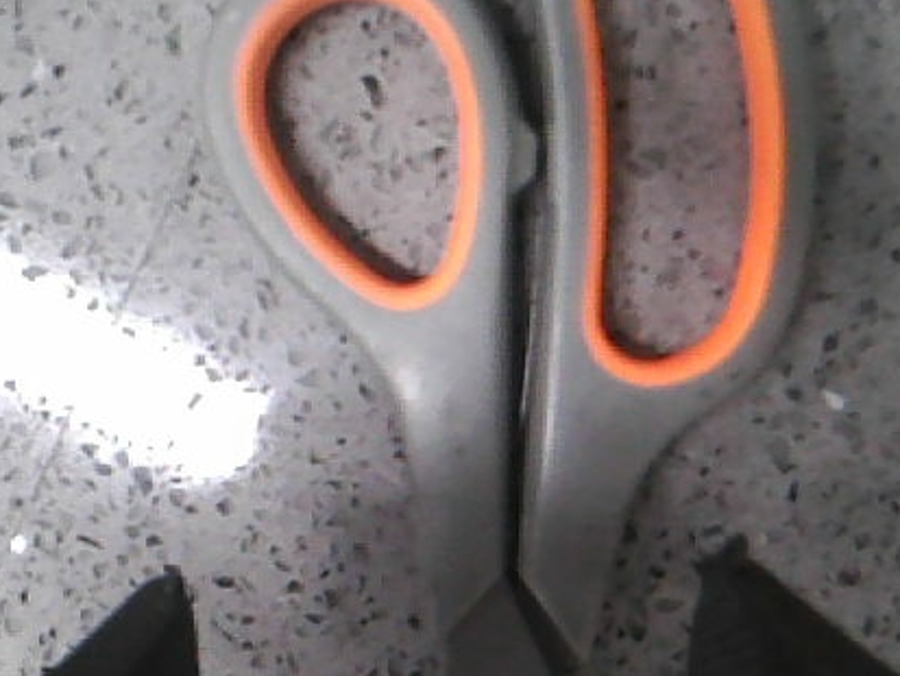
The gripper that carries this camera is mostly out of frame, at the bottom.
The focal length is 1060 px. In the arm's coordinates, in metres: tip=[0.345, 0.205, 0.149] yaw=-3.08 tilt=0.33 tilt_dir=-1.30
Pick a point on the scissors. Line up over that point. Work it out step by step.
Scissors: pixel (526, 489)
Spot straight below the gripper: (467, 590)
Gap right in the picture ≈ 0.009 m
Gap up in the picture ≈ 0.013 m
Picture right, in the arm's axes = (cos(yaw), sin(yaw)) = (cos(-3.08), sin(-3.08)) = (-0.998, -0.062)
Picture up, in the arm's axes = (-sin(yaw), cos(yaw)) = (0.062, -0.998)
Move = gap right × picture right + gap up × picture up = 0.009 × (-0.998, -0.062) + 0.013 × (0.062, -0.998) = (-0.008, -0.014) m
Goal = tip + move = (0.345, 0.205) + (-0.008, -0.014) = (0.337, 0.191) m
Distance to move = √((-0.008)² + (-0.014)²) = 0.016 m
Lined up to begin with (within 0.02 m)? 0.016 < 0.02, so yes
